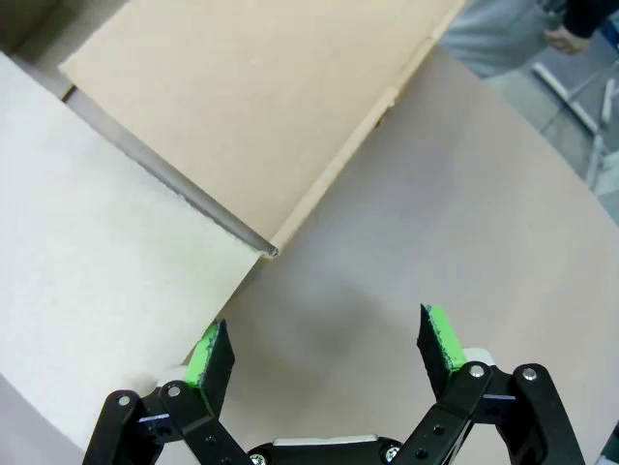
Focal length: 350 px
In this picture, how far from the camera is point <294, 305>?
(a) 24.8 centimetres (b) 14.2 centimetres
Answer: (a)
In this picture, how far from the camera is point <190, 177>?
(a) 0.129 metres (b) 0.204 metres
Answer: (a)
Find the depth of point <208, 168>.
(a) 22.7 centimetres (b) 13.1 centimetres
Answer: (b)
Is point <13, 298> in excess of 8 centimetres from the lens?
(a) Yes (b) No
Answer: (a)
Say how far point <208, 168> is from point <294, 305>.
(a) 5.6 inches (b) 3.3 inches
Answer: (a)
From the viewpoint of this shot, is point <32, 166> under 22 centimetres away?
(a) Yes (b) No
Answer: (a)
